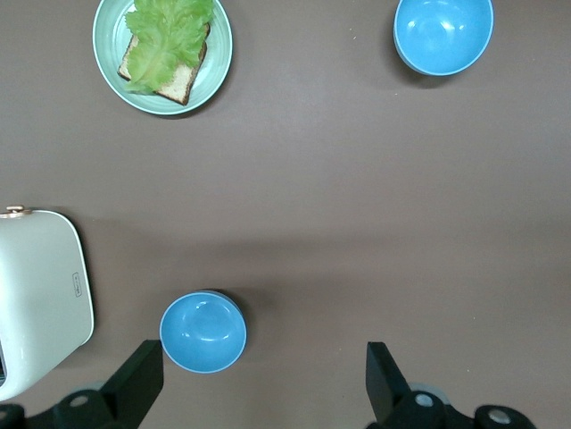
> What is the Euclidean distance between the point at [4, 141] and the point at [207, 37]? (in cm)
36.0
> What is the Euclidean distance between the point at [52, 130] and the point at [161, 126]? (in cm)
17.2
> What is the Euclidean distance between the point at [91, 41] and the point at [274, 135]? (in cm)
30.7
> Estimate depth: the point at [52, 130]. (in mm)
537
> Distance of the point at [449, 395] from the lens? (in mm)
623
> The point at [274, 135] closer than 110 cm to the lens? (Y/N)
Y.
